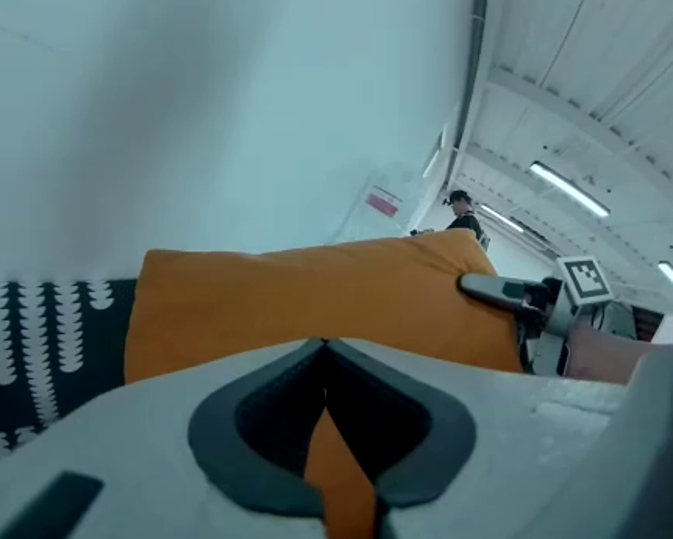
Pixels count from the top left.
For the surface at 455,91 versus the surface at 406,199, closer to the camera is the surface at 406,199.
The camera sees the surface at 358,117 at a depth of 77.4 cm.
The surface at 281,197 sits 71.2 cm from the camera.
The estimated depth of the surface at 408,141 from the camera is 138.6 cm.
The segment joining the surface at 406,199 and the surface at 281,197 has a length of 65.1 cm.
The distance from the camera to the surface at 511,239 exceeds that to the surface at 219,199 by 446.1 cm.
